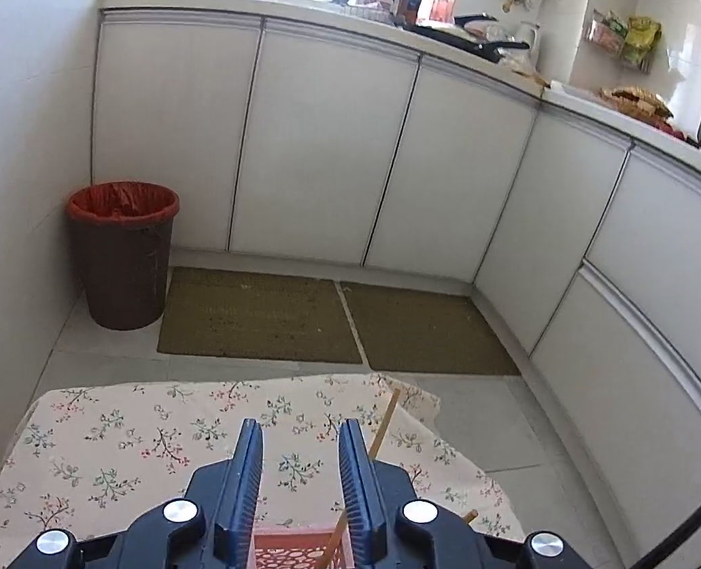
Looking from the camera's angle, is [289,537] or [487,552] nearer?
[487,552]

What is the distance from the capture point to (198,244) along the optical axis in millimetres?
1131

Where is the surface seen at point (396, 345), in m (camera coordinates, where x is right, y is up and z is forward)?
(0.125, -0.162, 1.130)

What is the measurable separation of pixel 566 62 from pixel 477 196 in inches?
29.42

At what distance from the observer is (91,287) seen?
2.747 ft

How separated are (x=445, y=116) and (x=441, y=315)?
613 millimetres

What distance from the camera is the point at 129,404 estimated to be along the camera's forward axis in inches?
16.81

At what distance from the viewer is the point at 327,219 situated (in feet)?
3.858

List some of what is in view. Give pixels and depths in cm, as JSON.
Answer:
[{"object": "pink holder", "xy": [304, 559], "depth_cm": 27.7}]

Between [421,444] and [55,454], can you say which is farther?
[421,444]

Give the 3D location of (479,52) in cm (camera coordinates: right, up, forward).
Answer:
(39.6, 69.5, 107.6)

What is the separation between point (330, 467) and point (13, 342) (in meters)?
0.614

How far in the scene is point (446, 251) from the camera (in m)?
1.320

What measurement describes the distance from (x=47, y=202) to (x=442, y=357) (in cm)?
105.2

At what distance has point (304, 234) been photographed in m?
1.189

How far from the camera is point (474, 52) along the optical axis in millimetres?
1080

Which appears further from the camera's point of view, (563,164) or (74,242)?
(563,164)

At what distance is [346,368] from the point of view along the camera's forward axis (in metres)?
0.997
